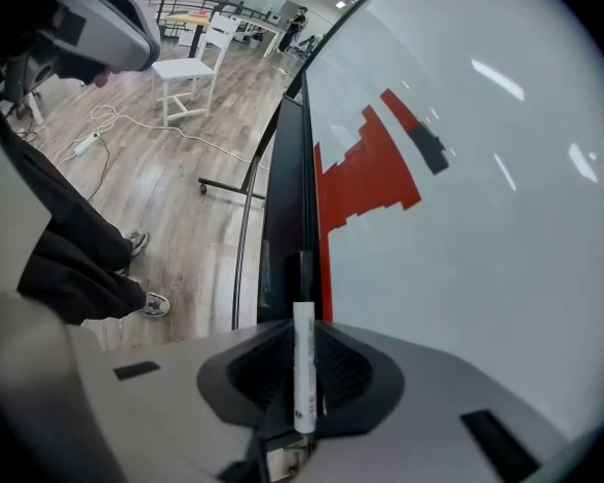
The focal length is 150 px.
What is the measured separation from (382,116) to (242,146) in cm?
143.2

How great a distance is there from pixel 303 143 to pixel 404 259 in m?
0.192

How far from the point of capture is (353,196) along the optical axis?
0.111 m

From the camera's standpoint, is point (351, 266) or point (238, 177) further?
point (238, 177)

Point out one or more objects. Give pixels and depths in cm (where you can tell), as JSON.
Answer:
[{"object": "long black tray ledge", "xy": [281, 209], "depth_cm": 13.5}, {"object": "large glossy white whiteboard", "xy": [485, 250]}]

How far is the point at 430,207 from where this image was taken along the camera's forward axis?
6.3cm

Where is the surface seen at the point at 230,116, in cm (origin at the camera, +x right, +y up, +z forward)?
(-69.7, 122.2, 120.8)

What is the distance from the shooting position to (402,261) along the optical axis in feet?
0.236

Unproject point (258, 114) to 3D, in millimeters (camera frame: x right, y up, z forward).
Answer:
(-490, 1423, 1433)

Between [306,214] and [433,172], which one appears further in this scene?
[306,214]

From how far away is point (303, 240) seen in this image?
0.447 feet

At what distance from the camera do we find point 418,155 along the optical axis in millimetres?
70

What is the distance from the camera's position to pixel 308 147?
185 mm

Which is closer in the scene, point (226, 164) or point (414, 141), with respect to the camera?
point (414, 141)

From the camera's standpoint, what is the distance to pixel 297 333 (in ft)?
0.346

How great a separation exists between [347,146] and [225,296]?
92.9cm

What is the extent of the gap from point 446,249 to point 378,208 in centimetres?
4.7

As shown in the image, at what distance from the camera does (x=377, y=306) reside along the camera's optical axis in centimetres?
7.8
